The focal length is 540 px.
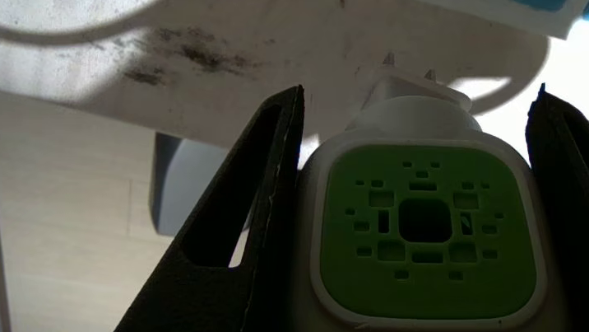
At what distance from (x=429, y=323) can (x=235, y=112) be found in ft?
0.49

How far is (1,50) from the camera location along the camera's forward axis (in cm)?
20.4

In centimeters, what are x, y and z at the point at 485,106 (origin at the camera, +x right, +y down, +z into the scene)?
(7.5, -2.3, 20.0)

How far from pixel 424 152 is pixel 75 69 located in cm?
15.5

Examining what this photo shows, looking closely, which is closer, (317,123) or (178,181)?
(317,123)

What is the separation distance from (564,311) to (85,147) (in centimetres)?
126.1

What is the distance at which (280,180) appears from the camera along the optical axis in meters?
0.10

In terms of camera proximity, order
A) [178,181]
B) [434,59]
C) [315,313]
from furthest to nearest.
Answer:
[178,181] → [434,59] → [315,313]

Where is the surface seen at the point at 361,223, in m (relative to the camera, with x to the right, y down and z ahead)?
(0.011, 0.009, 0.087)

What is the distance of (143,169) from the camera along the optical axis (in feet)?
4.13

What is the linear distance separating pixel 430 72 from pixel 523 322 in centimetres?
13.1

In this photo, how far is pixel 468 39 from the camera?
0.18m

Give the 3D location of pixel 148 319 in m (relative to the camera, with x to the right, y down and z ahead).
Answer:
(-0.019, 0.020, 0.075)

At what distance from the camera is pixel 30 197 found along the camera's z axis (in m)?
1.33

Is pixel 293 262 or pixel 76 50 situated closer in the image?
pixel 293 262

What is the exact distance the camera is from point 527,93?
194 millimetres

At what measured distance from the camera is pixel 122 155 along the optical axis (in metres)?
1.24

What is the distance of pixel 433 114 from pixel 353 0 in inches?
3.29

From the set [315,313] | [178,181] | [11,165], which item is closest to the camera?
[315,313]

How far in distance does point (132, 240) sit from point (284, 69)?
1.27m

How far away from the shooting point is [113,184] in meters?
1.29

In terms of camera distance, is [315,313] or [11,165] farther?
[11,165]

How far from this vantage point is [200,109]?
214 mm
